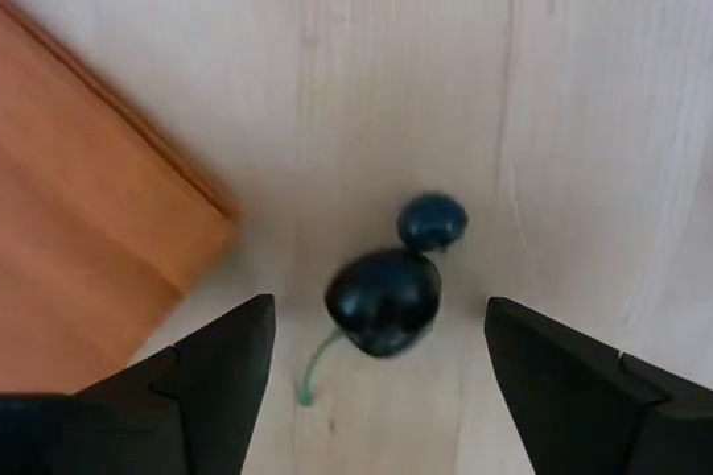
Where does the flat orange-brown block lie vertically with respect to the gripper's line of approach, according to the wrist camera? Give it in cm. Format: JSON Use signs: + is up. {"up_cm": 3}
distance from camera to the smaller dark berry at x=432, y=221? Give it in cm. Format: JSON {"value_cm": 10}
what's the side-to-side gap from the fingers to the flat orange-brown block
Give it in cm. Format: JSON Use signs: + is left. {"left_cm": 8}
The smaller dark berry at x=432, y=221 left of the gripper? Format: JSON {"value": false}
Distance of the dark purple-black berry at x=383, y=302 from the gripper fingertips? Give it in cm. Format: JSON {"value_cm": 1}
